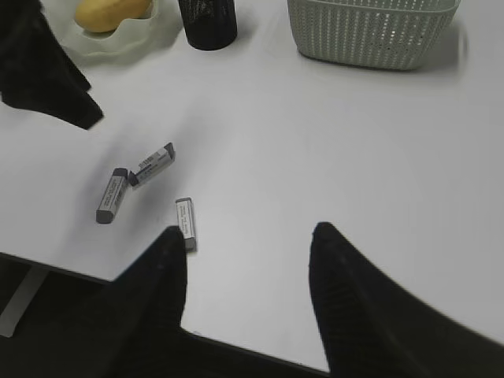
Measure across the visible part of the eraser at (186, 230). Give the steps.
Real size: about 5.6 cm
Edges: (183, 198), (189, 252)
Apparent size = sqrt((189 - 183)^2 + (252 - 198)^2) = 54 px
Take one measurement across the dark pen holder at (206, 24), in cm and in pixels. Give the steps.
Real size: about 7.4 cm
Edges: (183, 25), (236, 25)
Apparent size = 236 - 183 = 53 px
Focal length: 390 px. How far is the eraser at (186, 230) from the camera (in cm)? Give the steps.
Distance = focal length * real size / apparent size = 390 * 5.6 / 54 = 40.4 cm
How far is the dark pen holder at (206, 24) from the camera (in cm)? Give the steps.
Distance = focal length * real size / apparent size = 390 * 7.4 / 53 = 54.5 cm
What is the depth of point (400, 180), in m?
0.40
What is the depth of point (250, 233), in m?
0.38
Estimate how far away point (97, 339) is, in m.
0.06
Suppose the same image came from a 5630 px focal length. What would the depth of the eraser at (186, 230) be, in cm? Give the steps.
Distance = focal length * real size / apparent size = 5630 * 5.6 / 54 = 583.9 cm
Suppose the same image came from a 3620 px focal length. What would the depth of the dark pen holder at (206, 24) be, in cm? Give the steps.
Distance = focal length * real size / apparent size = 3620 * 7.4 / 53 = 505.4 cm
